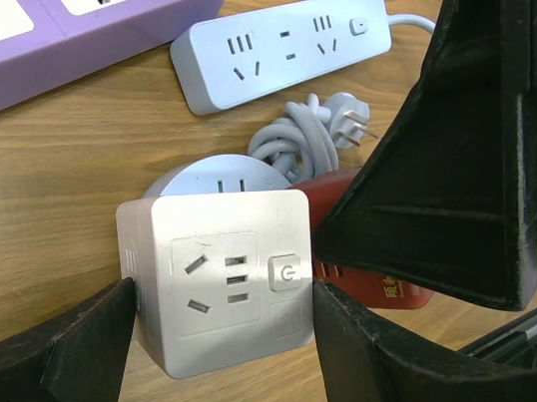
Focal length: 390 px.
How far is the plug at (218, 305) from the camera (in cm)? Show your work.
Physical size ≈ 5.7 cm
Opposite edges: (211, 194), (222, 367)
Apparent size = sqrt((222 - 211)^2 + (367 - 194)^2) = 173 px
Depth = focal length * physical size / apparent size = 390 * 5.7 / 173 = 12.8 cm
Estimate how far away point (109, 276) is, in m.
0.194
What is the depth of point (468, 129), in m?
0.102
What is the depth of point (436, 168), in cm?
11.2
